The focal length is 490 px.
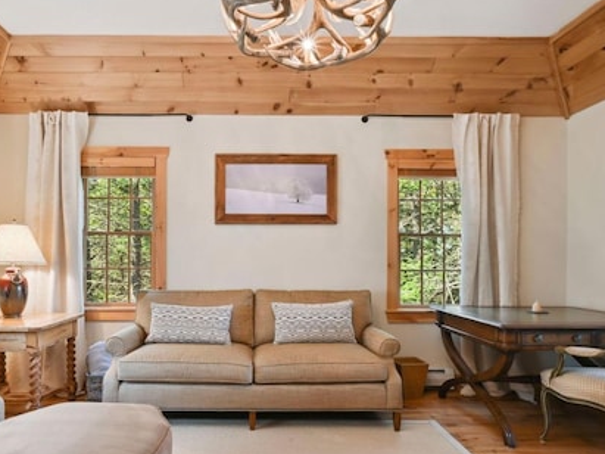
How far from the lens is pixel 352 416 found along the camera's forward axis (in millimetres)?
3566

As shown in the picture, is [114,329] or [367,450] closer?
[367,450]

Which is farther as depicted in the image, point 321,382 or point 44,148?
point 44,148

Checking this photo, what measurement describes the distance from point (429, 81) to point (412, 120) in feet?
1.17

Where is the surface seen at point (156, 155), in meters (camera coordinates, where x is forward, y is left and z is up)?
(4.23, 1.29, 0.63)

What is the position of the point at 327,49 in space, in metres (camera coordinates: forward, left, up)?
(3.95, -0.18, 1.38)

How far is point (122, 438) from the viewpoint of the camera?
1698 mm

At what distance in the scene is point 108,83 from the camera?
4006mm

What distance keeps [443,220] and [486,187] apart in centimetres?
46

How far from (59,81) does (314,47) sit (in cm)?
276

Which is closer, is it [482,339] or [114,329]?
[482,339]

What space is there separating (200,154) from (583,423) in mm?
3602

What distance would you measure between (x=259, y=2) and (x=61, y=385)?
3627 mm

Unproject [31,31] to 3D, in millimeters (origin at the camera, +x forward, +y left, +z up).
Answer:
(3669, 2100, 1506)

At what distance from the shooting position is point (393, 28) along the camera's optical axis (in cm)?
391

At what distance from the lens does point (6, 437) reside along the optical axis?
5.32 ft

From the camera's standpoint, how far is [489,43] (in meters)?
4.12

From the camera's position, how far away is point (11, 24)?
3.56m

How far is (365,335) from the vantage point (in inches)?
150

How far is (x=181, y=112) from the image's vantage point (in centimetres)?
425

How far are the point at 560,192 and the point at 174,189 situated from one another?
341 centimetres
